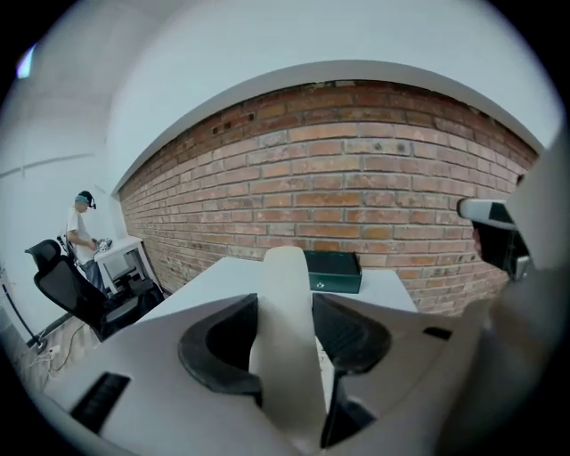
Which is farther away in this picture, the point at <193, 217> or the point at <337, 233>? The point at <193, 217> is deeper.
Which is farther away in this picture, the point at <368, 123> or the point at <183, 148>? The point at <183, 148> is deeper.
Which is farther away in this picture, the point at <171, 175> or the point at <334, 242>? The point at <171, 175> is deeper.
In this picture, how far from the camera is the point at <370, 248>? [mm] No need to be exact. That's 461 mm.
